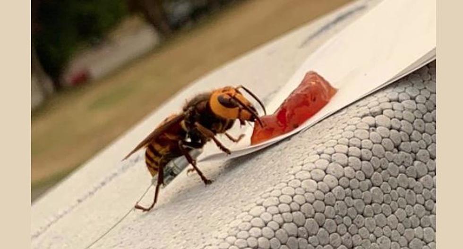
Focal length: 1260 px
the red jelly longest visible dimension	21 mm
the red jelly camera depth	273 mm
greater longest dimension the asian giant hornet vs the silver tracking tag	the asian giant hornet
